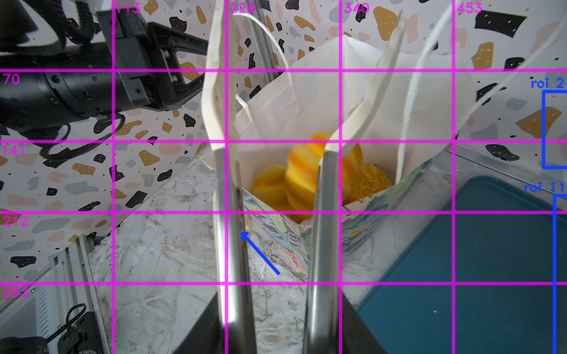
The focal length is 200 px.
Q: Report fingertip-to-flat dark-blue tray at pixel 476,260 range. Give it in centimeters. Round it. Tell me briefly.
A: About 37 cm straight-line.
